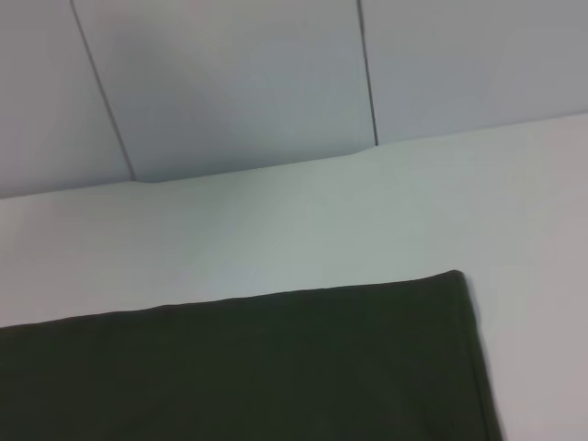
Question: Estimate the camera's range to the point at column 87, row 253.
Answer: 69.8 centimeters or so.

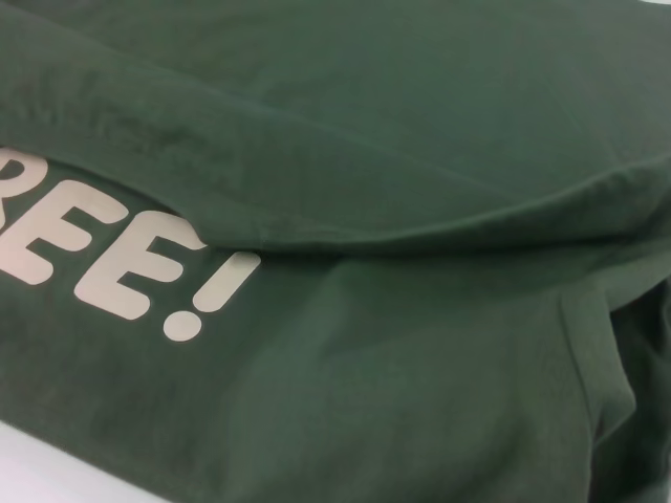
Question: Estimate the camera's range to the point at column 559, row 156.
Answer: 31.8 centimeters or so.

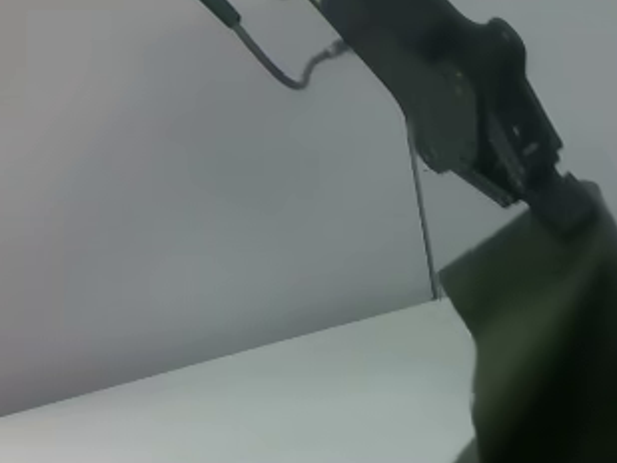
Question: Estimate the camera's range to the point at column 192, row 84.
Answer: 81.4 centimeters or so.

